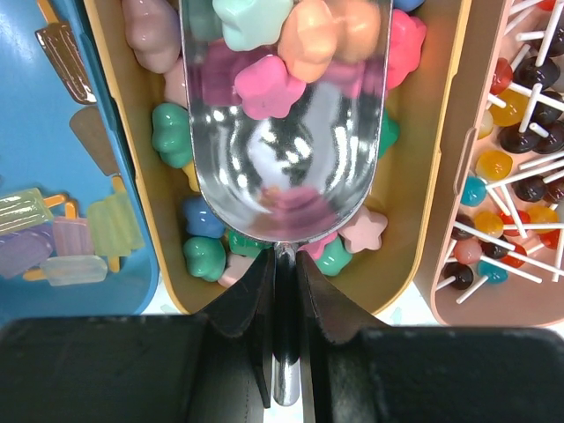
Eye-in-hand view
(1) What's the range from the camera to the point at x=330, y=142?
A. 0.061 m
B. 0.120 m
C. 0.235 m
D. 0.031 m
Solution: B. 0.120 m
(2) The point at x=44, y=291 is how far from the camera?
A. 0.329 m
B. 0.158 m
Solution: B. 0.158 m
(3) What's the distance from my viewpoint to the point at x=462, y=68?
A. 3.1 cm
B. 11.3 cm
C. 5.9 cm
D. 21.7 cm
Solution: B. 11.3 cm
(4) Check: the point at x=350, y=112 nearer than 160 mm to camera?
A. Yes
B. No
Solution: A. Yes
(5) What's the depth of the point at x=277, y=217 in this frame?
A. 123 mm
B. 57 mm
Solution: A. 123 mm
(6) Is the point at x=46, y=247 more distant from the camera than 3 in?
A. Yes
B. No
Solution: A. Yes
